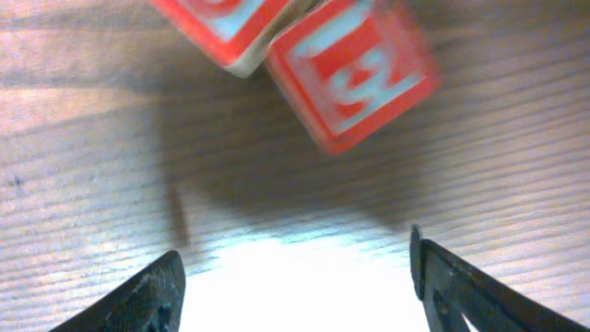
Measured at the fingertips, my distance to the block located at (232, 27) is 7 centimeters.
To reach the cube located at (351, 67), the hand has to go right.
